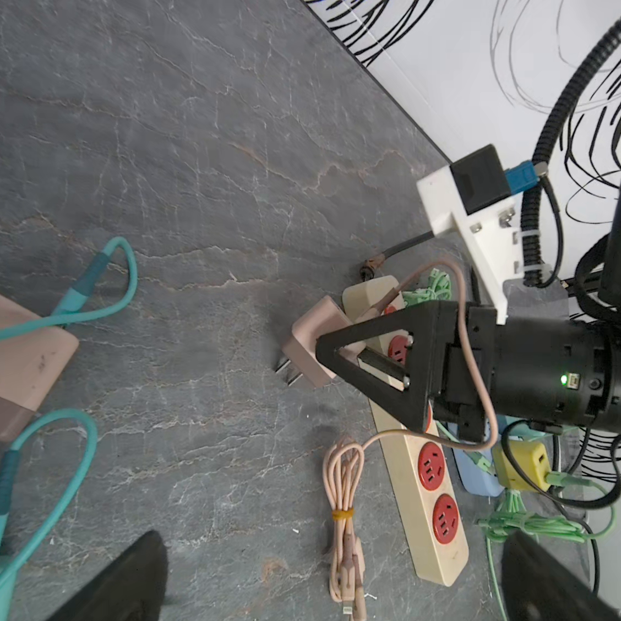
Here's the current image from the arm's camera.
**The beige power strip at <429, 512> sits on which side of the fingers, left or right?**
Right, no doubt.

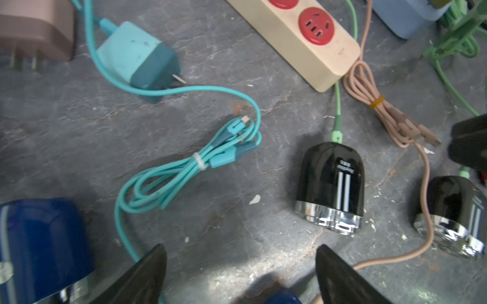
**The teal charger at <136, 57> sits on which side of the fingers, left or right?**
Left, no doubt.

